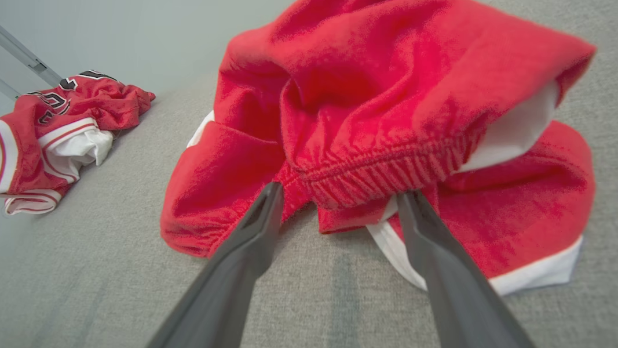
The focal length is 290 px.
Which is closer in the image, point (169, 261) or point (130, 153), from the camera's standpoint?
point (169, 261)

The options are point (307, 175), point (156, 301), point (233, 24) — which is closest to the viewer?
point (307, 175)

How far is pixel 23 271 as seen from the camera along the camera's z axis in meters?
0.295

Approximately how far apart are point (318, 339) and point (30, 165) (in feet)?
1.245

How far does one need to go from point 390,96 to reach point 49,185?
409 millimetres

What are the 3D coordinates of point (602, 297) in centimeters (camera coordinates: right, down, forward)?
(9.4, 4.0, 8.1)

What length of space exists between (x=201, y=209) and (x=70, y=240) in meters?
0.214

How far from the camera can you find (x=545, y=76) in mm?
63

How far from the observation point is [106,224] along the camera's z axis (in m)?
0.256

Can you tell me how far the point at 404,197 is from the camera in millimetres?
91

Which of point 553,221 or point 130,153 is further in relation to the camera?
point 130,153

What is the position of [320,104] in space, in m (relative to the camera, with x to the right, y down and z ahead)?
(0.004, -0.025, 0.102)

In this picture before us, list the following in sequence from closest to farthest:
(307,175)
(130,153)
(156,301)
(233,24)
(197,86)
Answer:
(307,175) → (156,301) → (130,153) → (197,86) → (233,24)

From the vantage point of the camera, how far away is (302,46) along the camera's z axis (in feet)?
0.302

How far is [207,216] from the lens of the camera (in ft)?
0.502

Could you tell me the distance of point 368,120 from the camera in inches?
3.59

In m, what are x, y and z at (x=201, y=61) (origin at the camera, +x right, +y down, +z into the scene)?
(-0.280, -0.295, 0.753)

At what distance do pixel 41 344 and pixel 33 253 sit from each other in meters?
0.136

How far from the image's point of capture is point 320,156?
93 millimetres

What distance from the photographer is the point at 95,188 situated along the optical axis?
0.318 meters

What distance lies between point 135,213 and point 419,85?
24.5 centimetres

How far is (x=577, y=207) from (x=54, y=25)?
3.490 ft

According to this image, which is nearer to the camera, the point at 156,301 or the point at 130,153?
the point at 156,301
